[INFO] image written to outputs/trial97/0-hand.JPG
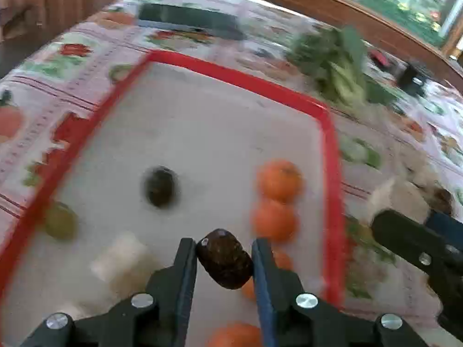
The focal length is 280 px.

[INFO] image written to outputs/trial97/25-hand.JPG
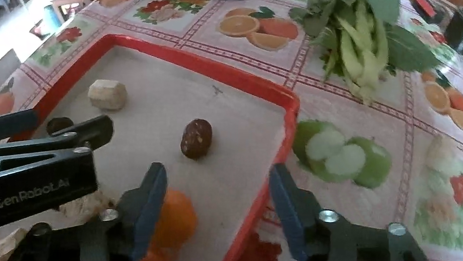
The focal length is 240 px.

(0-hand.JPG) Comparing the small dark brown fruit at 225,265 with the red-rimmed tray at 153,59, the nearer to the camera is the small dark brown fruit.
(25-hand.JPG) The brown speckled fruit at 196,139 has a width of 2 cm.
